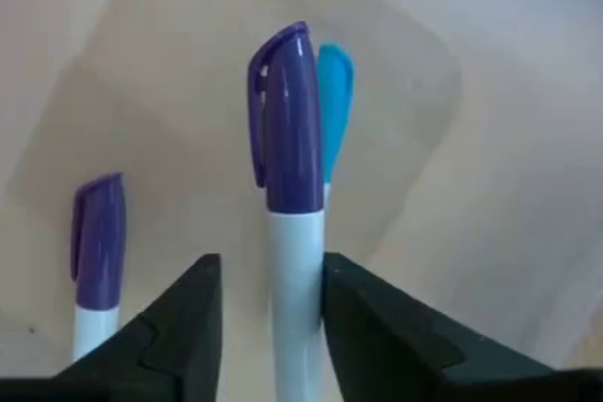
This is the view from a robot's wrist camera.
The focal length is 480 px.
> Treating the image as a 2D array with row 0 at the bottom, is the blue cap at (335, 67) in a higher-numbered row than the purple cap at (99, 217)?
yes
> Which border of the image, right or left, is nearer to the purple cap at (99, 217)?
left
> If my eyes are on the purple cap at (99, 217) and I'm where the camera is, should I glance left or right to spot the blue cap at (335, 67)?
right
